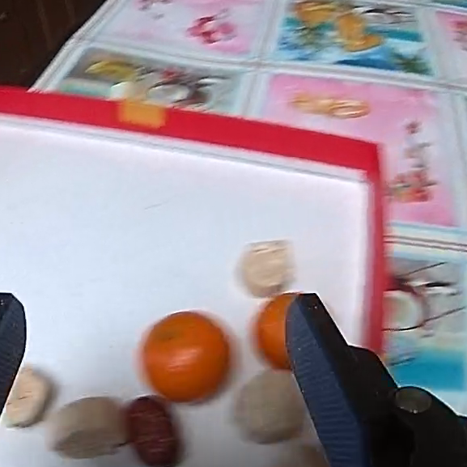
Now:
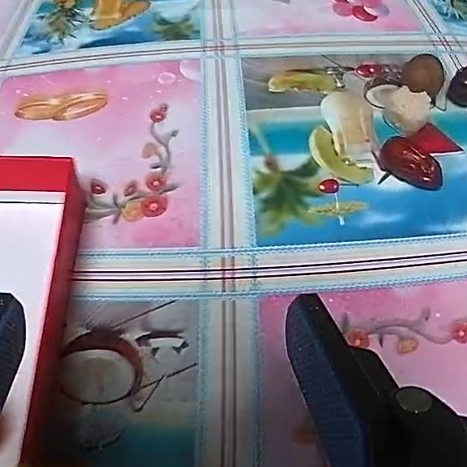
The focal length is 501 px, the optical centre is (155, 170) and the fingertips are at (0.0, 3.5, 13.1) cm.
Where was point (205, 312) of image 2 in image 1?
out of view
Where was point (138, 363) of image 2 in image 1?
[425, 303]
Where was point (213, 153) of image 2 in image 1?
[457, 164]
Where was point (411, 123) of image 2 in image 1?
out of view
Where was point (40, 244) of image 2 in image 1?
[343, 208]
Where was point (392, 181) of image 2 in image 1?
out of view
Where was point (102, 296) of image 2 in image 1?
[391, 252]
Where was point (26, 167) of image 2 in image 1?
[339, 145]
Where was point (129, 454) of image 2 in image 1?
[421, 368]
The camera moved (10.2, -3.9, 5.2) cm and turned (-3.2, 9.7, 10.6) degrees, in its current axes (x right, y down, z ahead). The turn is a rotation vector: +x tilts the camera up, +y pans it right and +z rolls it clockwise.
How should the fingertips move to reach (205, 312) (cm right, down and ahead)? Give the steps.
Same point in image 1: out of view, so can't triangulate
Depth by eye ≈ 17.8 cm
Right of the camera ≈ 1.8 cm
Down from the camera ≈ 5.2 cm
Offset = (right, down, depth) - fingertips = (1.8, 5.2, 17.8) - (0.0, 3.5, 13.1) = (1.8, 1.7, 4.7) cm
Between the fingers? no
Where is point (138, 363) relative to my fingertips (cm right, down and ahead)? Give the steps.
Same point in image 1: (425, 303)
Lens distortion: too large to triangulate
Depth by eye ≈ 16.8 cm
Right of the camera ≈ -0.6 cm
Down from the camera ≈ 6.8 cm
Offset = (right, down, depth) - fingertips = (-0.6, 6.8, 16.8) - (0.0, 3.5, 13.1) = (-0.6, 3.3, 3.7) cm
Between the fingers? no
